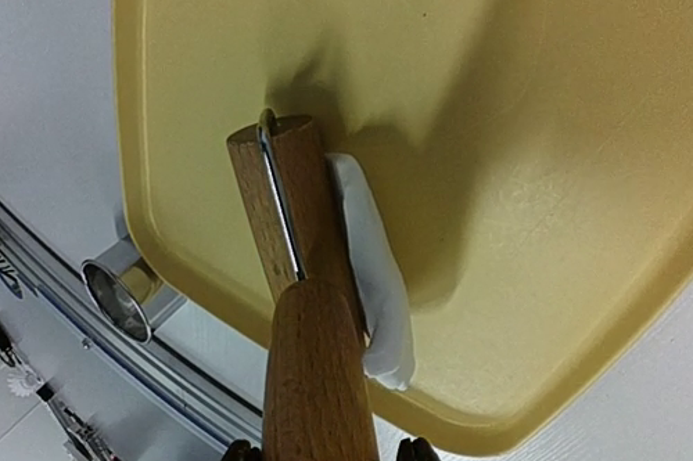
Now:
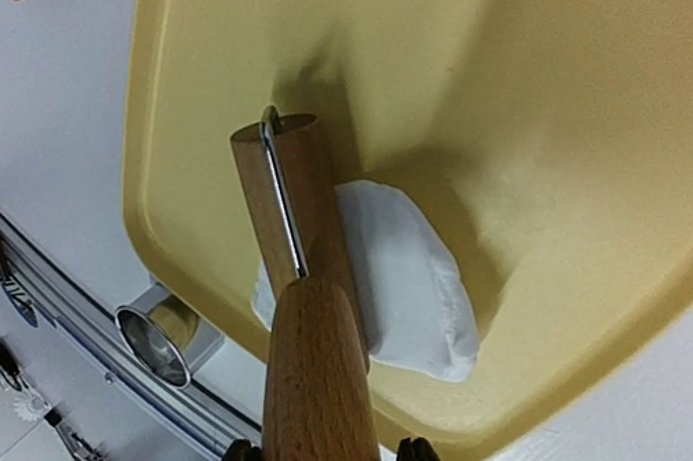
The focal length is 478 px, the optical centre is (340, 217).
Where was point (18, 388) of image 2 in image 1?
[12, 364]
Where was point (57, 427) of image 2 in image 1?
[50, 402]
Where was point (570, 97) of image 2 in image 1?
[479, 29]
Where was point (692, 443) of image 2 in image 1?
[649, 407]
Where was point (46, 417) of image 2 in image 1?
[38, 392]
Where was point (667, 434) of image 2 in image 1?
[621, 396]
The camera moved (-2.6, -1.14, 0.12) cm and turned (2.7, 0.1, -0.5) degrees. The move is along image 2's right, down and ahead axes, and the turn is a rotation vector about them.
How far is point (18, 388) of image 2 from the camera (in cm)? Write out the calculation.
In image 1: (12, 364)
Lens distortion: too large to triangulate
Estimated depth ≈ 72.9 cm
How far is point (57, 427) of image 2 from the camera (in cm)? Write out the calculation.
In image 1: (50, 402)
Lens distortion: too large to triangulate
Estimated depth ≈ 71.3 cm
